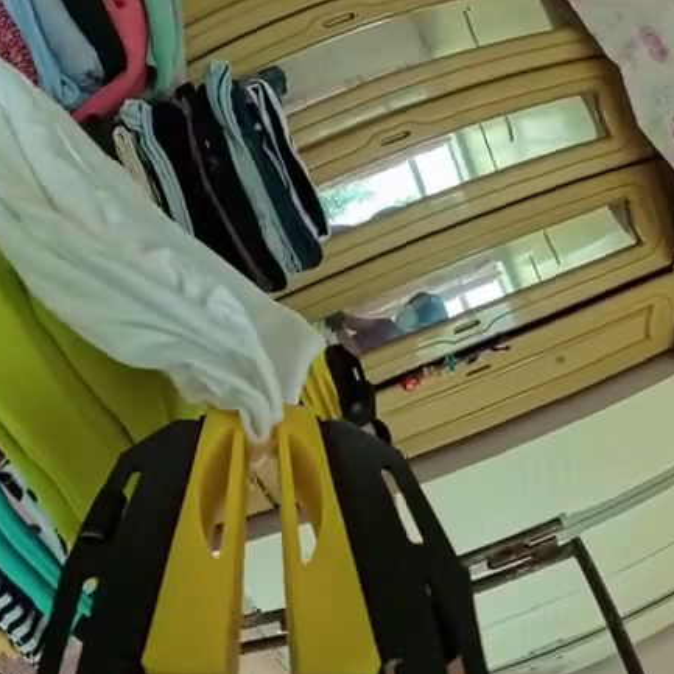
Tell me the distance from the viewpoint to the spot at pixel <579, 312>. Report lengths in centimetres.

Close to 164.3 centimetres.

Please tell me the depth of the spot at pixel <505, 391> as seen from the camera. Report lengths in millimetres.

The depth is 1766 millimetres.

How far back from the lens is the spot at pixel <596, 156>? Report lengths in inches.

About 61.0 inches.

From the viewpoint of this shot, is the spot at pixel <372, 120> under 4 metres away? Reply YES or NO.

YES

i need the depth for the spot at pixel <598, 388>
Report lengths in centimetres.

About 182.4 centimetres.

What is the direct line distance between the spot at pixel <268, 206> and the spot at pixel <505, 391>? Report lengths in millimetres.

Straight line: 1297 millimetres.

